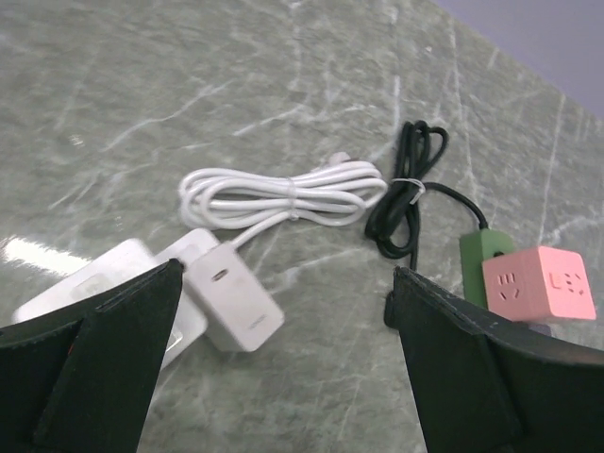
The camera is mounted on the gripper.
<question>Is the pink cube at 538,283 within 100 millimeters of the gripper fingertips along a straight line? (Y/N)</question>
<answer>N</answer>
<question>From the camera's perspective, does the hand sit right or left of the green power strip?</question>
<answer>left</answer>
